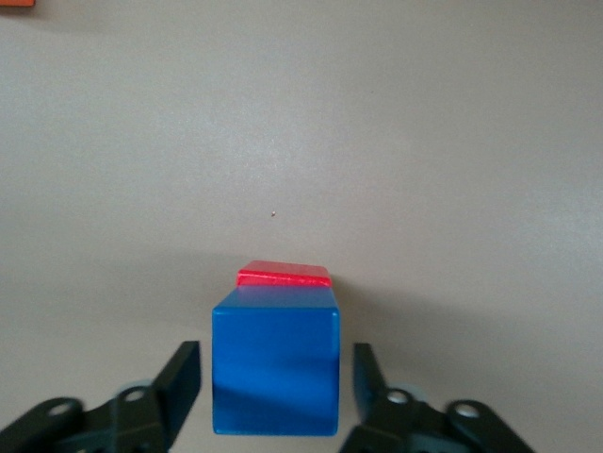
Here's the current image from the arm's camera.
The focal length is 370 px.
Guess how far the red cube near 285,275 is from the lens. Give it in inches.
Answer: Approx. 7.8 in.
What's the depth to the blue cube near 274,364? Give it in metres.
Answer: Approx. 0.141 m.
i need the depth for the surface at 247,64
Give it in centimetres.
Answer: Approx. 28.3 cm.
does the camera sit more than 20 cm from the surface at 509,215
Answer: Yep.
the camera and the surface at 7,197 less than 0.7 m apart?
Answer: Yep.
